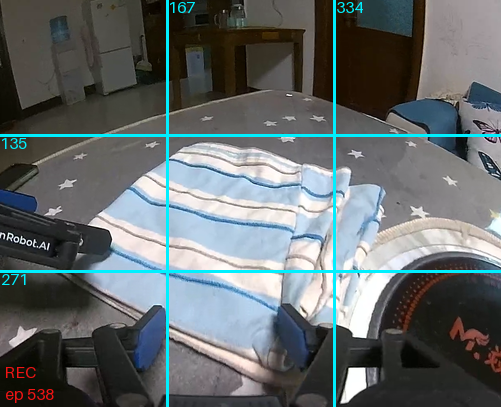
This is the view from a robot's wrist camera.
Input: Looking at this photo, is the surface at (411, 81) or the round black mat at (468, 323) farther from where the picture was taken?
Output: It would be the surface at (411, 81).
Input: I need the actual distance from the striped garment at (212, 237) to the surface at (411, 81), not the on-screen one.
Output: Somewhere around 1.98 m.
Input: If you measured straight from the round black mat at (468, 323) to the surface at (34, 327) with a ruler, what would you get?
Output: Close to 0.33 m.
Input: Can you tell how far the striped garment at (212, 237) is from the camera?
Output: Estimated at 0.22 m.
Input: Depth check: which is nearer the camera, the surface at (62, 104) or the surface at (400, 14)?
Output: Looks like the surface at (400, 14).
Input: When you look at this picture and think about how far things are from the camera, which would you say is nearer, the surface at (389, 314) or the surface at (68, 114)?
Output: That's the surface at (389, 314).
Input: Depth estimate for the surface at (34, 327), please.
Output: That's 0.17 m.
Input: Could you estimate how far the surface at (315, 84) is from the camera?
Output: 2.30 m or so.
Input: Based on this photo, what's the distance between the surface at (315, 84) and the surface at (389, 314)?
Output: The distance is about 2.38 m.
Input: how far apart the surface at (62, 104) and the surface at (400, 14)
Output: Roughly 4.08 m.
